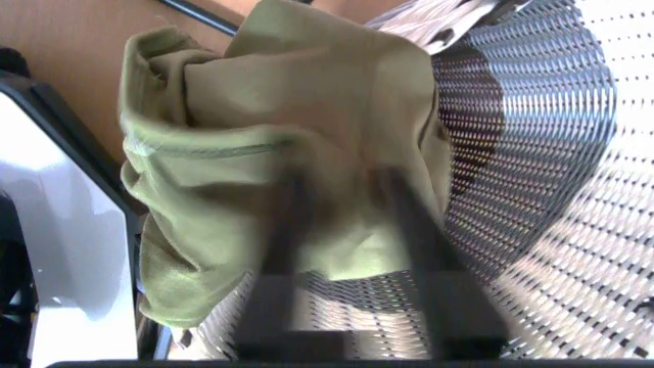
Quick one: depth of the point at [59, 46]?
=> 46.7 cm
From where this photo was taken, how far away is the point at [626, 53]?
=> 34.1 cm
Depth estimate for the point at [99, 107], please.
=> 51.3 cm
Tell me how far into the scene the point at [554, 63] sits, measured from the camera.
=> 41.7 cm
